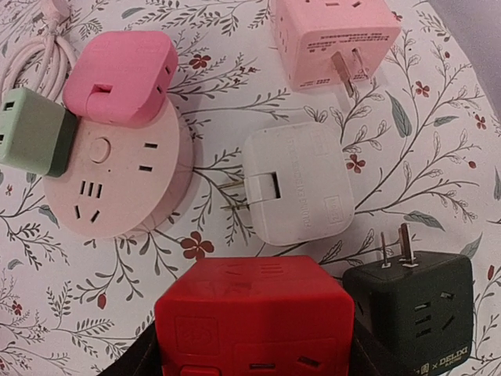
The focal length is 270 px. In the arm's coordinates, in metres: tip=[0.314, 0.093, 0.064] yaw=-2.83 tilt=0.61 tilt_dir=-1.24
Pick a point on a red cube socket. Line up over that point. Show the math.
Red cube socket: pixel (243, 316)
Going straight down, the gripper lands at: (254, 324)
Error right in the image: about -0.003 m
Error up in the image: about 0.013 m
Image right, in the arm's axes = (cos(yaw), sin(yaw)) = (cos(-2.83), sin(-2.83)) = (-0.952, -0.307)
Image up, in the arm's axes = (-sin(yaw), cos(yaw)) = (0.307, -0.952)
Move = error right * image right + error up * image up = -0.003 * (-0.952, -0.307) + 0.013 * (0.307, -0.952) = (0.007, -0.011) m
New position = tip + move = (0.314, 0.093) + (0.007, -0.011) = (0.321, 0.082) m
Length of the move = sqrt(0.007^2 + (-0.011)^2) = 0.013 m
Already lined up (within 0.02 m)? 0.013 < 0.02, so yes
